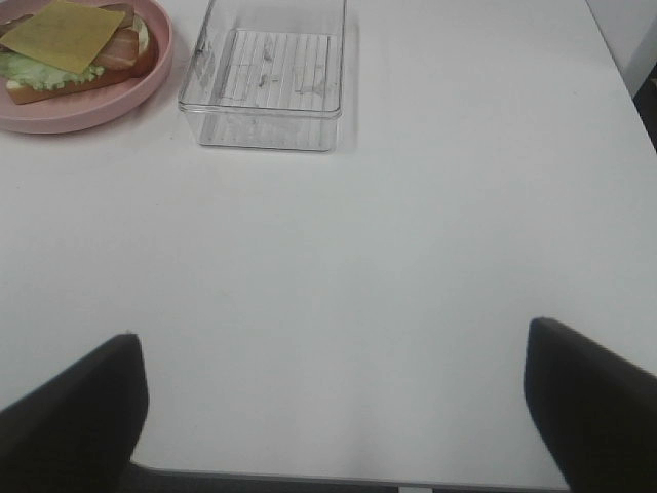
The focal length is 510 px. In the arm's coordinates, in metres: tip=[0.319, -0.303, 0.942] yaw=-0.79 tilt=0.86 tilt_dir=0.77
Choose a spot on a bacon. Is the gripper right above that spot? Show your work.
Bacon: at (117, 55)
Going straight down, the gripper lands at: (312, 452)
Gap right in the picture ≈ -0.183 m
Gap up in the picture ≈ 0.338 m
Picture right, in the arm's axes = (cos(yaw), sin(yaw)) = (cos(-0.79), sin(-0.79)) = (0.704, -0.710)
Picture up, in the arm's axes = (-sin(yaw), cos(yaw)) = (0.710, 0.704)
Move = gap right × picture right + gap up × picture up = -0.183 × (0.704, -0.710) + 0.338 × (0.710, 0.704) = (0.111, 0.368) m
Goal = tip + move = (0.319, -0.303) + (0.111, 0.368) = (0.430, 0.065) m
Distance to move = √(0.111² + 0.368²) = 0.384 m
Lined up (within 0.02 m)? 0.384 ≥ 0.02, so no
